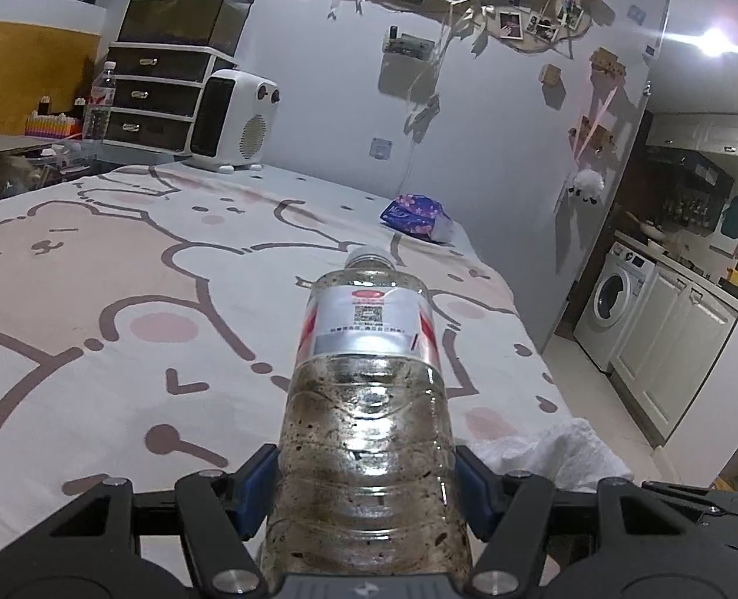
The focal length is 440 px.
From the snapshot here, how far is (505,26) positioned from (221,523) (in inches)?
51.55

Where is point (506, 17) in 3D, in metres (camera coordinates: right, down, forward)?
(0.377, -0.802, 1.003)

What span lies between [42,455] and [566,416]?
1.208 ft

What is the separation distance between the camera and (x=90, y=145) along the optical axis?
917mm

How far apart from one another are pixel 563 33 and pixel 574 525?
132.7 cm

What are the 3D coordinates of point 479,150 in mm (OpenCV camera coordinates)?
(303, -420, 1150)

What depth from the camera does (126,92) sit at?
94.1cm

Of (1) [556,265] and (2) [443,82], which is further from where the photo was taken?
(1) [556,265]

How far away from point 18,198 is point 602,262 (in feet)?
11.585

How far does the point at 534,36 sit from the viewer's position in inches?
39.86

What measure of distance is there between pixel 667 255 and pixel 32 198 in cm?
319.0

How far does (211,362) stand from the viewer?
26.1 centimetres

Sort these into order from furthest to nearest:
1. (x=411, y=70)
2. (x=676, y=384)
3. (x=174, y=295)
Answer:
(x=676, y=384) → (x=411, y=70) → (x=174, y=295)

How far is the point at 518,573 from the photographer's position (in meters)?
0.059

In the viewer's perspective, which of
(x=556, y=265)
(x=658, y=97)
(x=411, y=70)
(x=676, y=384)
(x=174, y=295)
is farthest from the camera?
(x=658, y=97)

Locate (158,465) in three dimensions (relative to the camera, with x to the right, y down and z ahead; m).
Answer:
(-0.096, 0.073, 0.174)

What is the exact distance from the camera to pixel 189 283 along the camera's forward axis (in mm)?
359

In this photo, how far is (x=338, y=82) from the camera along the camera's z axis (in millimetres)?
1126

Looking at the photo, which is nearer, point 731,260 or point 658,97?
point 731,260

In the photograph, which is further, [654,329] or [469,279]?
[654,329]

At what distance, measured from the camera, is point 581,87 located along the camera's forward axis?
1.043m

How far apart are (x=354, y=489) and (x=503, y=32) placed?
1.273 m

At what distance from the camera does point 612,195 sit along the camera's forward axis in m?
1.154
